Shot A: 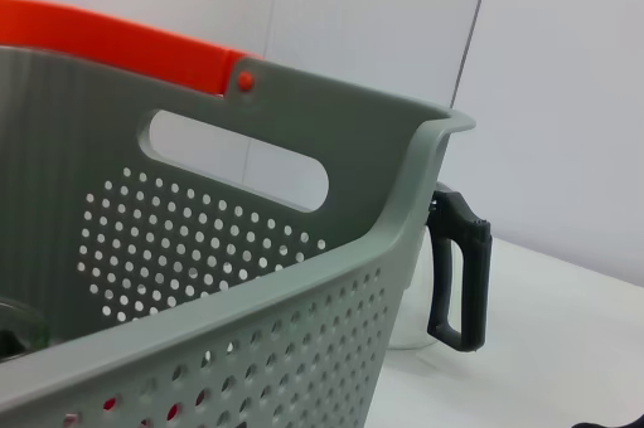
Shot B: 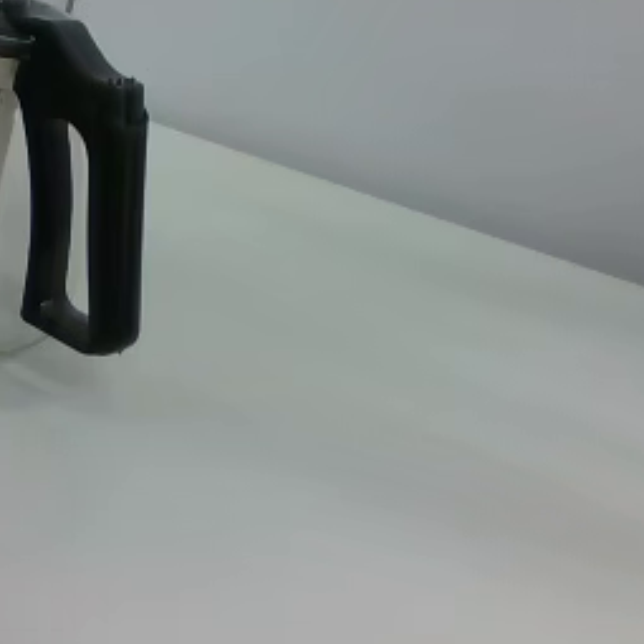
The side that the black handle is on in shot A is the right.
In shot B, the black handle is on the left.
